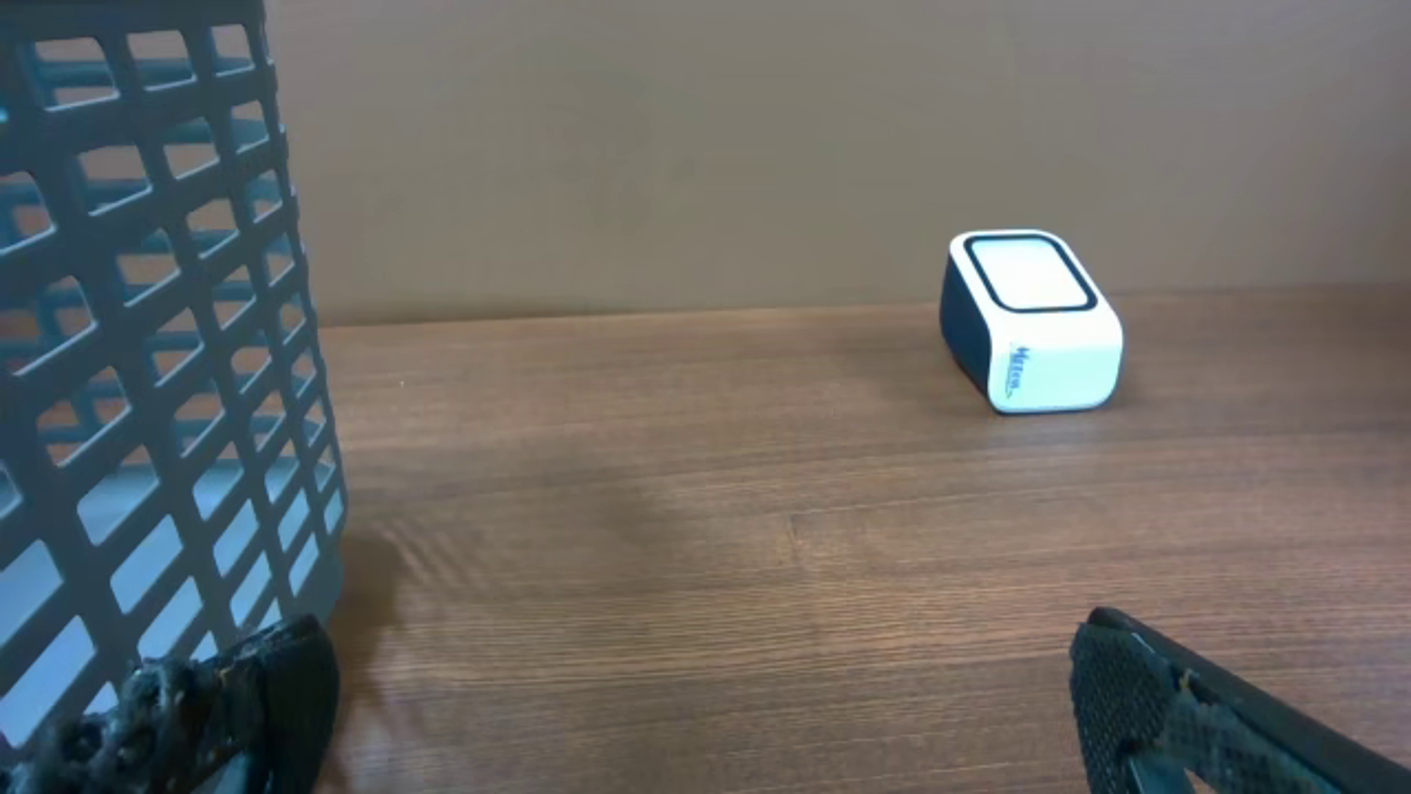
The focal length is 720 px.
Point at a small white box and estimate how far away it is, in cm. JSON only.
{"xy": [1030, 329], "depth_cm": 45.0}
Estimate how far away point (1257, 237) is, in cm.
63.5
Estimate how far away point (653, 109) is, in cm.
55.1
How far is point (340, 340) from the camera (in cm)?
58.5
